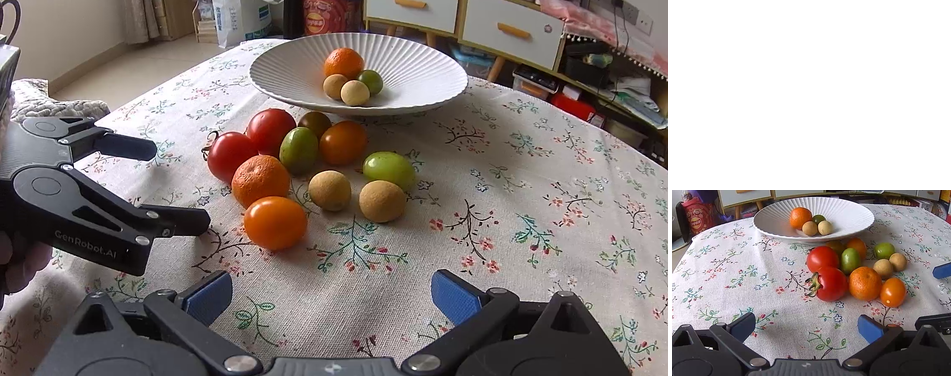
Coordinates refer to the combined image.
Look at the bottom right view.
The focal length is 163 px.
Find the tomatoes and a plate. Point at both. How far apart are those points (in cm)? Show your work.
Tomatoes: pixel (831, 283), depth ≈ 15.3 cm
Plate: pixel (772, 215), depth ≈ 28.3 cm
Gap in the image plane ≈ 14.8 cm
Depth gap = 28.3 - 15.3 = 13.0 cm
Total distance = √(gap in the image plane² + depth gap²) = √(14.8² + 13.0²) = 19.7 cm
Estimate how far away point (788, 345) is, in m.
0.133
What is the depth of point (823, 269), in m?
0.161
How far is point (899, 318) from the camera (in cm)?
14.3
